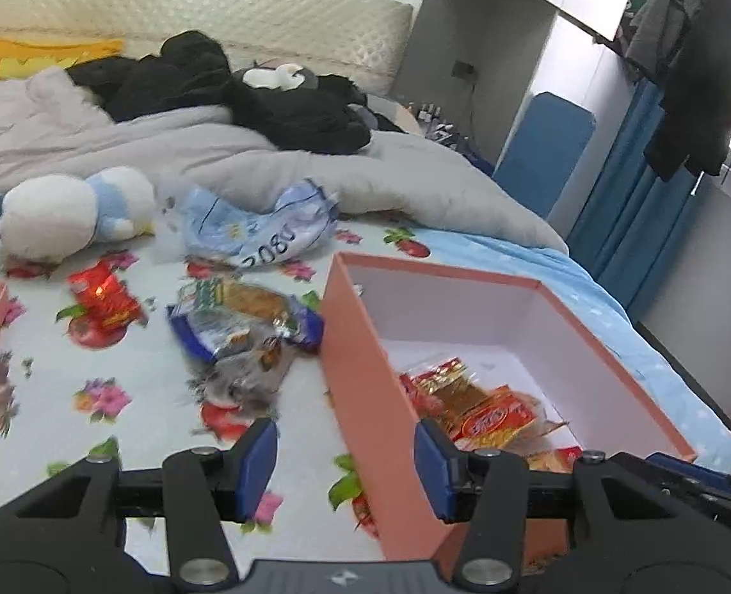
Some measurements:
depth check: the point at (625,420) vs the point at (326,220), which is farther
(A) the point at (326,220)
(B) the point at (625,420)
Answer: (A) the point at (326,220)
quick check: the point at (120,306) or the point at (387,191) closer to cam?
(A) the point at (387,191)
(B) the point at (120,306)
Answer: (B) the point at (120,306)
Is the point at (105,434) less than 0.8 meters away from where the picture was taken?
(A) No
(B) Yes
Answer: (B) Yes
